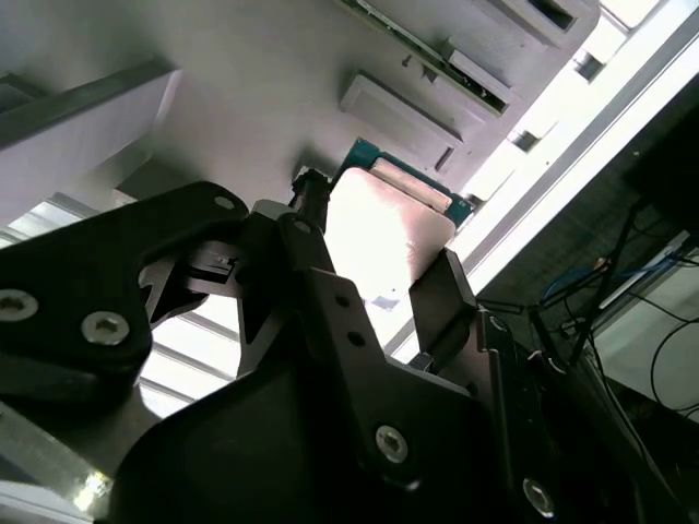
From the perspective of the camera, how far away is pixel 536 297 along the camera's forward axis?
1292mm

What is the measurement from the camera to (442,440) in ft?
0.245

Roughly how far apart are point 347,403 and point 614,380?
154.0 centimetres

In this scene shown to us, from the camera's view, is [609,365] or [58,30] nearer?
[58,30]

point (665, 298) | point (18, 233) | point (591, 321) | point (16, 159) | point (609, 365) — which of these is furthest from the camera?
point (609, 365)

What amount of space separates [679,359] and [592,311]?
17.80 inches

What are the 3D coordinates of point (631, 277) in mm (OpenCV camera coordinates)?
(641, 44, 969)

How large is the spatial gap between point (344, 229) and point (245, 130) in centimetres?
9.4

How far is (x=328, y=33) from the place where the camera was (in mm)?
182

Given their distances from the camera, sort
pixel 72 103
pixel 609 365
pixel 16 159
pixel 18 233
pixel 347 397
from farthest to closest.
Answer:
pixel 609 365
pixel 18 233
pixel 72 103
pixel 16 159
pixel 347 397

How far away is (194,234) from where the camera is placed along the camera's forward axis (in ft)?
0.315

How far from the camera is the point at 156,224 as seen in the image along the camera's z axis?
0.092 m

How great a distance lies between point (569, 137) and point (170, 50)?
0.620 ft

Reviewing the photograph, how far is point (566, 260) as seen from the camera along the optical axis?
1.226 m

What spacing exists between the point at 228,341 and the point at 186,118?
0.150 m

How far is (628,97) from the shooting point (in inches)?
7.76

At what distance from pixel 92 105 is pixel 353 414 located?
0.129 metres

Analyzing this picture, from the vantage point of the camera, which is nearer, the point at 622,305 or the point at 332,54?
the point at 332,54

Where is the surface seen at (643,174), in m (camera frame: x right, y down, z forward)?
(0.742, -0.212, 1.074)

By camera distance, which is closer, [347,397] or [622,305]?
[347,397]

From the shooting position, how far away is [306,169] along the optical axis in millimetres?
212

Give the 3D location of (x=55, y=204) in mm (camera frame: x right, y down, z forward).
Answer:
(-164, -30, 240)

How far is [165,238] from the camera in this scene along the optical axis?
89 millimetres
